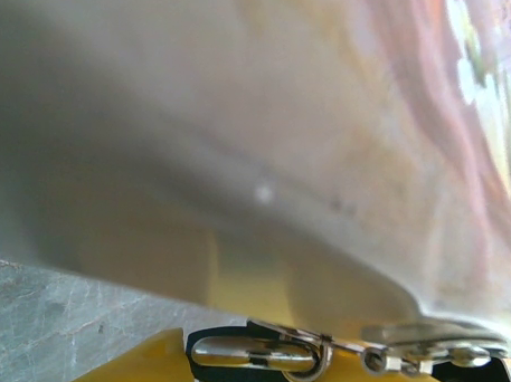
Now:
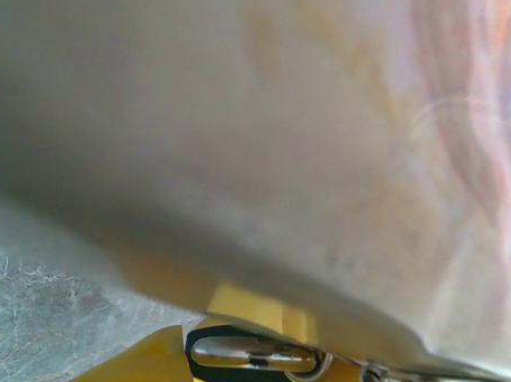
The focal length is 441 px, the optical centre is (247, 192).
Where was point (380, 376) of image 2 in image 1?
on the gripper
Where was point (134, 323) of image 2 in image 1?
[69, 309]
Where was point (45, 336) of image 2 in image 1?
out of view
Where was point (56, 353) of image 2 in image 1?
out of view
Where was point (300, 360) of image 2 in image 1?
moved
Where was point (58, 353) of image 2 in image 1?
out of view
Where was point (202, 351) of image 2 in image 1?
on the gripper
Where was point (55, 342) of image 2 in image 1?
out of view
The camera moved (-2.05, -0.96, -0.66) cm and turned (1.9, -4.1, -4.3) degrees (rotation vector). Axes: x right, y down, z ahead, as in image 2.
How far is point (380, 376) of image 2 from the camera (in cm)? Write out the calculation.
In image 1: it moves with the camera, so can't triangulate
Depth ≈ 7.1 cm
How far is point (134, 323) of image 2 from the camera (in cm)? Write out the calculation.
In image 1: (69, 309)
Lens distortion: small
Without the rotation = (69, 309) rotated by (-1.9, 4.1, 4.3) degrees = (95, 309)
Disparity in x = 95 - 134 = -39 px
Pixels from centre = 95 - 247 = -152 px
Depth = (focal length · move right - pixels from centre · move ahead) / disparity = (441 · (-2.05) - (-152) · (-0.66)) / (-39) = (-904.05 - 100.32) / (-39) = -1004.37 / (-39) = 25.8 cm
